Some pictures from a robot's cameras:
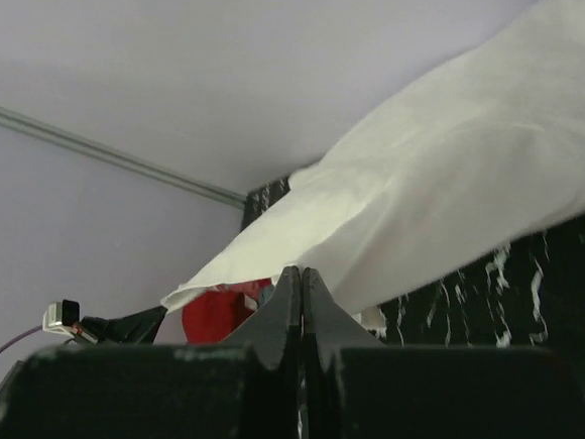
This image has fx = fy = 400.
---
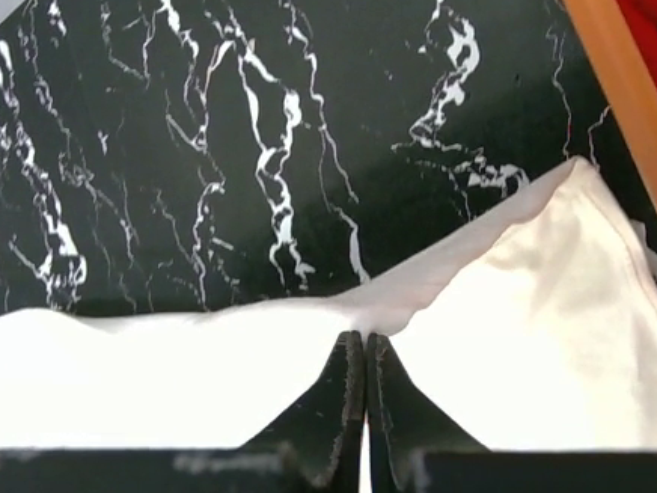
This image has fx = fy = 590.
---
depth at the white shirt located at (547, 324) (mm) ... 267
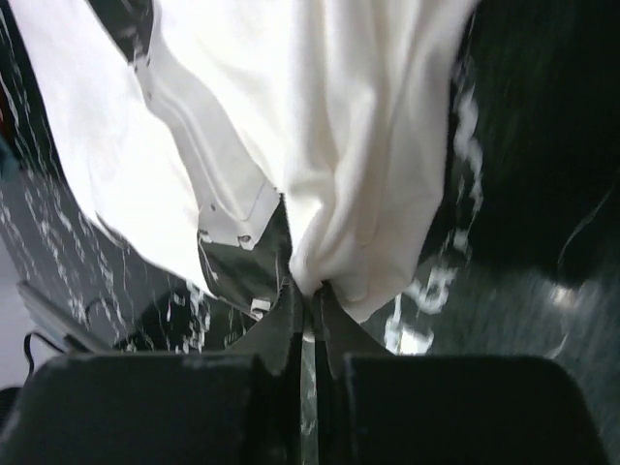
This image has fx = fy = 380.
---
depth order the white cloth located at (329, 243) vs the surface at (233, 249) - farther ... surface at (233, 249)
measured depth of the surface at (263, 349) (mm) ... 79
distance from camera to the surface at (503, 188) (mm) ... 126
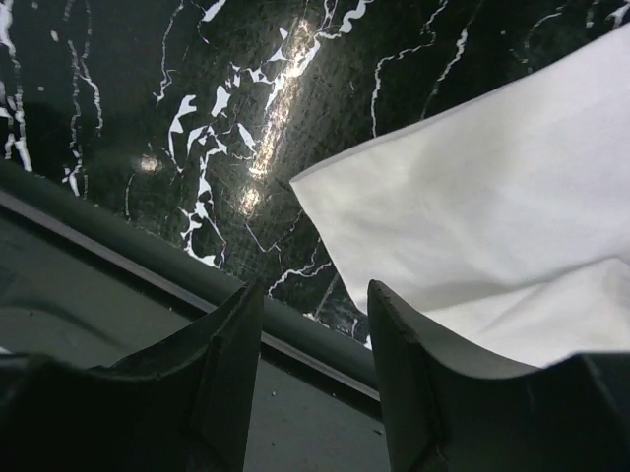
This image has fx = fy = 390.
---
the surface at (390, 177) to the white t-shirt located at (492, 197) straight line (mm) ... 44
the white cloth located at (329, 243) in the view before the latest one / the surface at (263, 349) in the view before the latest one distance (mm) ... 47
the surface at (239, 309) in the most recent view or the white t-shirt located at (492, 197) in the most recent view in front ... surface at (239, 309) in the most recent view
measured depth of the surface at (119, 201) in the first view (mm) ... 943
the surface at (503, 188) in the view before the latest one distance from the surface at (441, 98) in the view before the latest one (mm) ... 37
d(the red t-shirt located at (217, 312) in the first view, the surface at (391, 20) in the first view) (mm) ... 600
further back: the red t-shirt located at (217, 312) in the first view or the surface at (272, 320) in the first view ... red t-shirt located at (217, 312) in the first view
